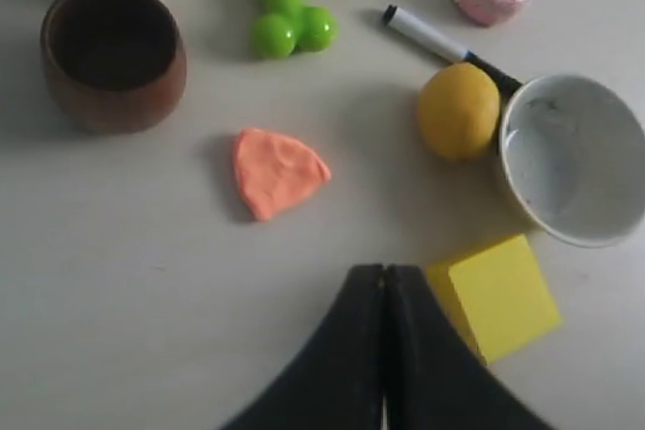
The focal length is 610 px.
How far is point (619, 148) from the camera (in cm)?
45.6
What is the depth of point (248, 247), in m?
0.394
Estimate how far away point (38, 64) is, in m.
0.379
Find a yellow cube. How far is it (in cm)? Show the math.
Location: (494, 295)
Edge pixels: (474, 252), (517, 348)
Apparent size = √((517 − 474)² + (348 − 252)²) = 105 px
Real size ≈ 6.2 cm
Distance = focal length × real size / apparent size = 610 × 6.2 / 105 = 36.0 cm
